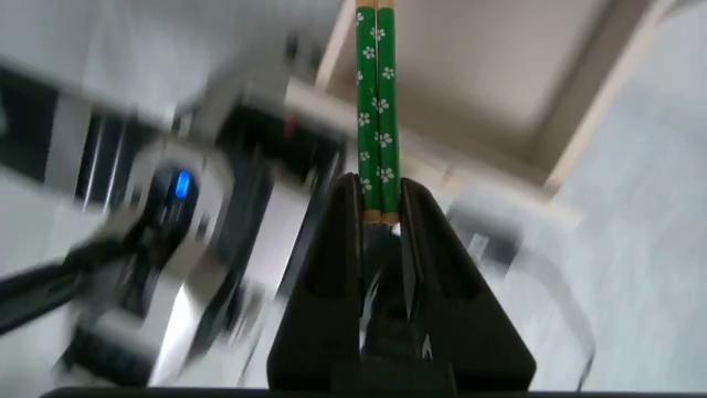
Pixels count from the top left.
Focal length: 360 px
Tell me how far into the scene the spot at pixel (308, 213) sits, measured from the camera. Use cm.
The depth is 44.2 cm.
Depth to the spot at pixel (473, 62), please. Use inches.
22.8 in, roughly.
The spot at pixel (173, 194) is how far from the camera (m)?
0.492 m.
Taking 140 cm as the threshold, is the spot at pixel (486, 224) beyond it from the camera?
no
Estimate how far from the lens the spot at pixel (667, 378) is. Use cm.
Maybe 103.9 cm.
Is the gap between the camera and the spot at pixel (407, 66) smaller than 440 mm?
no
